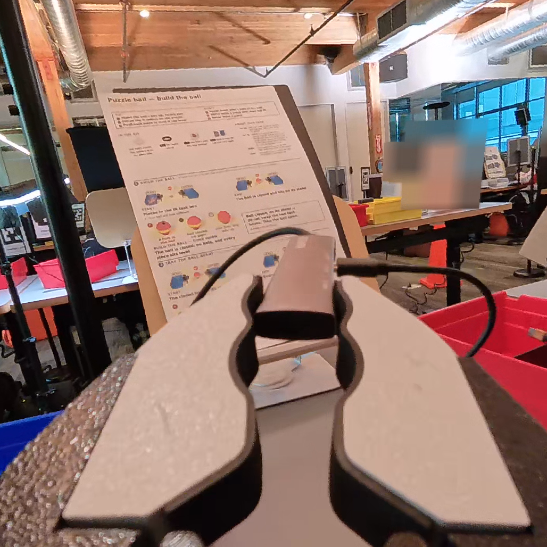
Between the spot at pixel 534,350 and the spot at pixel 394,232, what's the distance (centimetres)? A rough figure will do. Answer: 178 cm
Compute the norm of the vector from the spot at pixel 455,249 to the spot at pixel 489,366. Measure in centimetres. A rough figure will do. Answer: 230 cm
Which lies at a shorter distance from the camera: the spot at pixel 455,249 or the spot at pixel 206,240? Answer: the spot at pixel 206,240
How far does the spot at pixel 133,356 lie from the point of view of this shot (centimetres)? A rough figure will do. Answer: 9 cm
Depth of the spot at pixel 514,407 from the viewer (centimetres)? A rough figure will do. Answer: 8 cm
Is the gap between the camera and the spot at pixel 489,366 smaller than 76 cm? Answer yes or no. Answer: yes
